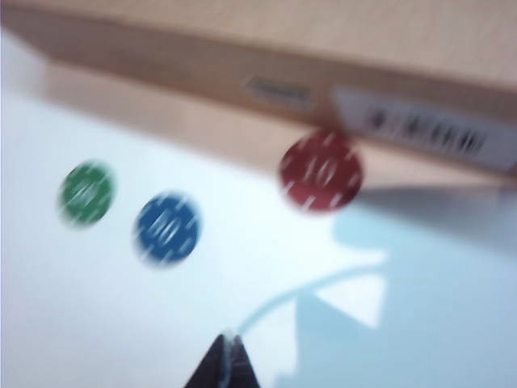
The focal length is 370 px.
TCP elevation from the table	7.0 centimeters
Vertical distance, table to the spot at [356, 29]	6.7 centimeters
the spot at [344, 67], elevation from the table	6.3 centimeters
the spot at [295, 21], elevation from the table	6.7 centimeters
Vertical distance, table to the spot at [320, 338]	0.0 centimeters
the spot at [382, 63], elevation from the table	6.7 centimeters
